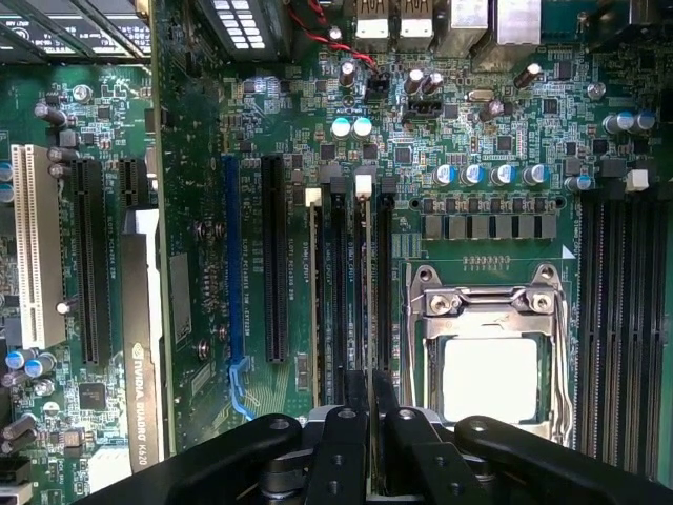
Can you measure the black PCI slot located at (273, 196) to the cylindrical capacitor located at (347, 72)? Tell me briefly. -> It comes to 6.0 cm.
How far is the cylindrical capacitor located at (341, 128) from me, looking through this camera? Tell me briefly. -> 17.7 cm from the camera.
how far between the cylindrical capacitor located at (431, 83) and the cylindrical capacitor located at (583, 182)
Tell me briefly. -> 8.0 cm
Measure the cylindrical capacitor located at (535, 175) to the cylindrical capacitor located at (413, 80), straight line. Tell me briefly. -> Estimated: 6.7 cm.
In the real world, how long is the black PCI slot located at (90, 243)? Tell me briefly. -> Roughly 8.8 cm.
